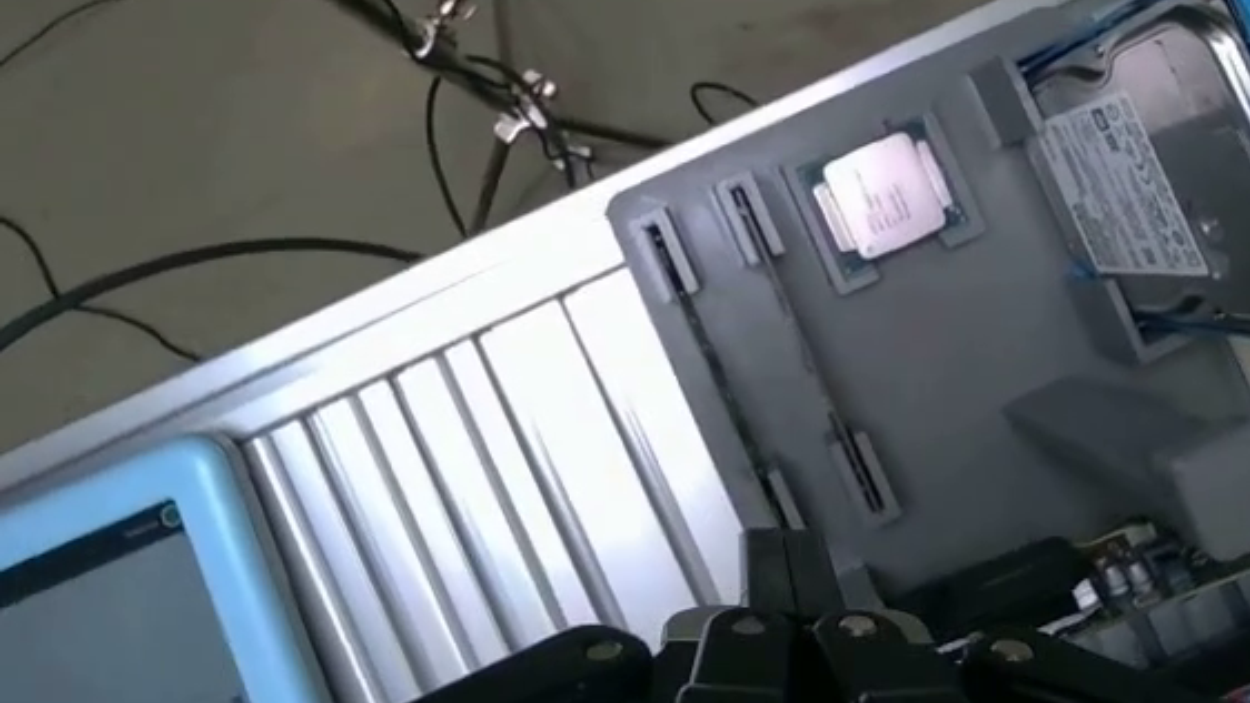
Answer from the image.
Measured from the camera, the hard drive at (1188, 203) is 25.6 cm away.
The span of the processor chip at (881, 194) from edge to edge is 5.0 cm.
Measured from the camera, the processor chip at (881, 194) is 34.6 cm away.
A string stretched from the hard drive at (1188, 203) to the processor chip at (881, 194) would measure 11.6 cm.
